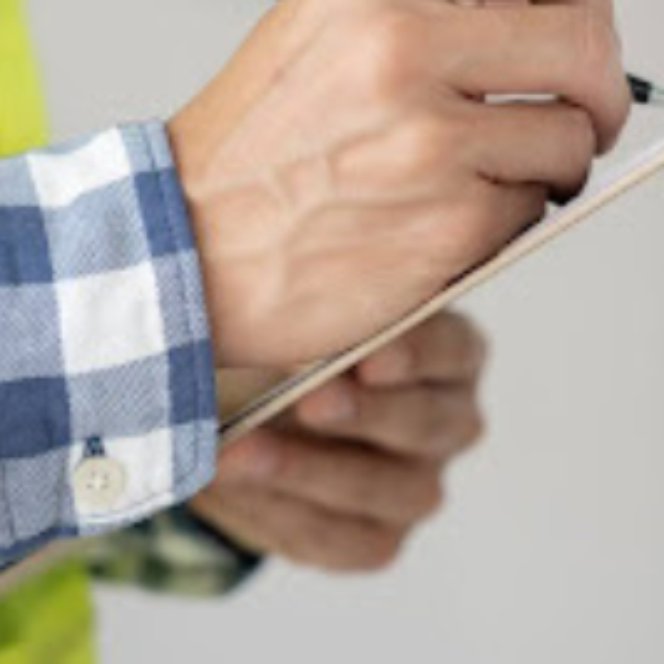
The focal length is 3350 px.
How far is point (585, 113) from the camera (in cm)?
84.6
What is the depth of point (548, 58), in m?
0.833
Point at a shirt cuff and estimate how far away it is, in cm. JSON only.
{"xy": [80, 332], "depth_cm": 84.3}
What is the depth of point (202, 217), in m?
0.855
